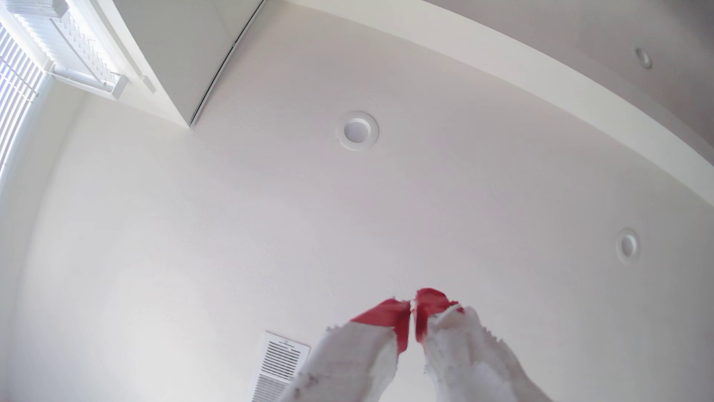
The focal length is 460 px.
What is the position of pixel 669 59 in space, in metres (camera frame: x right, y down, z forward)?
(0.714, -0.368, 0.822)

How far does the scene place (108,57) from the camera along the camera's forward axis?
0.54 meters

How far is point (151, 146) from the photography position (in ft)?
2.38

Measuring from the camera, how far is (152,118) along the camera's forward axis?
733mm

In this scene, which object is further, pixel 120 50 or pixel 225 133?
pixel 225 133

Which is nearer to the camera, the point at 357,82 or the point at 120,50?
the point at 120,50

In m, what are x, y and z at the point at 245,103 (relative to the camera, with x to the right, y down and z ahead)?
(-0.224, -0.187, 0.754)

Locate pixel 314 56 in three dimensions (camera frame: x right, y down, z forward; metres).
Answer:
(-0.109, -0.277, 0.779)

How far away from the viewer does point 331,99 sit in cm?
77.0

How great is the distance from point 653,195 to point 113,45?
1.03 metres

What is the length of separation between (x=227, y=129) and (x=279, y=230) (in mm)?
198

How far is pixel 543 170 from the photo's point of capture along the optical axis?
79.0 centimetres

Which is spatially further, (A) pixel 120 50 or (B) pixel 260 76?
(B) pixel 260 76

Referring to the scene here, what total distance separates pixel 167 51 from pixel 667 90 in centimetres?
99.6

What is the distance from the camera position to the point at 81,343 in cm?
65.8

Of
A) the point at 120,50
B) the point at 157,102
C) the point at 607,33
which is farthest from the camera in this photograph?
the point at 607,33

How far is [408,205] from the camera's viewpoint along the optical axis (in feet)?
2.47

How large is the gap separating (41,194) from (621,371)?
1.24 m

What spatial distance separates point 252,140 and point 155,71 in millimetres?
233

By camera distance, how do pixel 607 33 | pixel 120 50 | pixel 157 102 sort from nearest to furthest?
pixel 120 50
pixel 157 102
pixel 607 33

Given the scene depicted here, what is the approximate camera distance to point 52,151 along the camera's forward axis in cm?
68.6

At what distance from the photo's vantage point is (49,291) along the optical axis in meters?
0.66

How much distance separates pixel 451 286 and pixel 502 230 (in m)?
0.13
